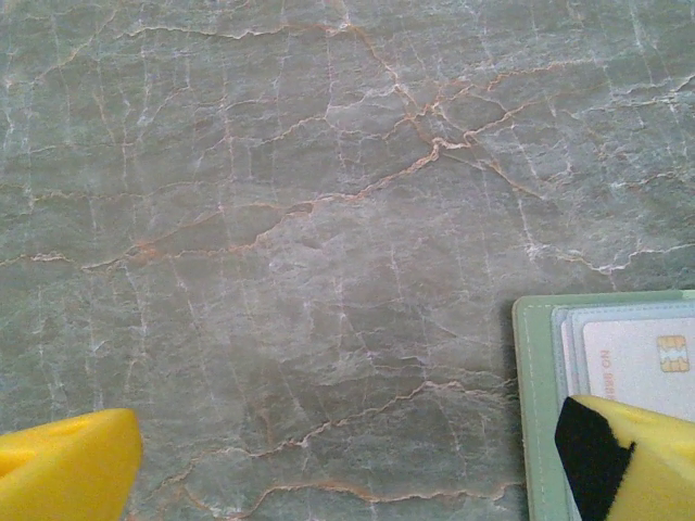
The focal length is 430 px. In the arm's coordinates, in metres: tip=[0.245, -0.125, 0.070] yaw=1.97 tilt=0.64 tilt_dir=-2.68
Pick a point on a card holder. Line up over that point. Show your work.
Card holder: pixel (536, 413)
Spot straight below the gripper: (359, 388)
Offset right in the image ≈ 0.060 m
Offset up in the image ≈ -0.009 m
Image right, in the arm's axes = (cos(yaw), sin(yaw)) = (cos(1.97), sin(1.97)) = (-0.389, 0.921)
Image up, in the arm's axes = (-sin(yaw), cos(yaw)) = (-0.921, -0.389)
Move = offset right × image right + offset up × image up = 0.060 × (-0.389, 0.921) + (-0.009) × (-0.921, -0.389) = (-0.015, 0.059) m
Goal = tip + move = (0.245, -0.125) + (-0.015, 0.059) = (0.230, -0.066) m
Length of the move = √((-0.015)² + 0.059²) = 0.061 m
Lined up before moving (within 0.02 m)? 0.061 ≥ 0.02, so no
